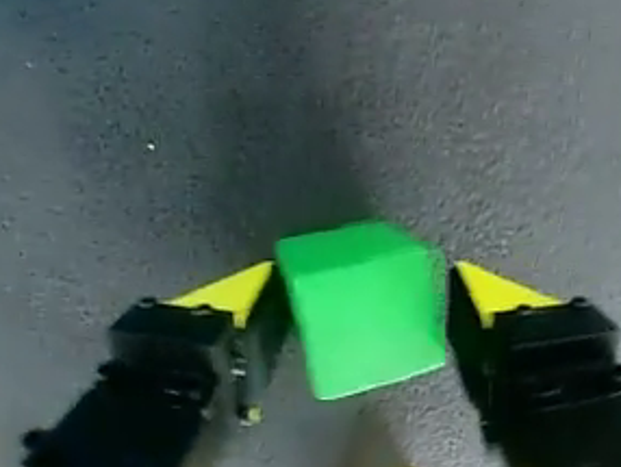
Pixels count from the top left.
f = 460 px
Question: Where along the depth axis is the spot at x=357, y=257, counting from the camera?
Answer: It's about 8.8 cm away.

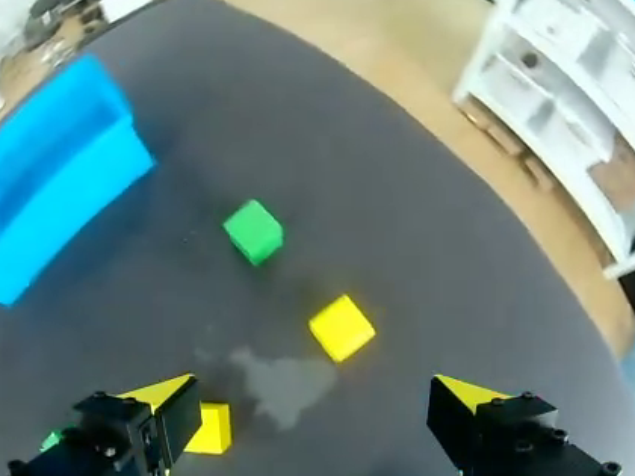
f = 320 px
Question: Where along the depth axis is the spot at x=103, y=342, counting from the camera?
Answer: It's about 20.6 cm away.

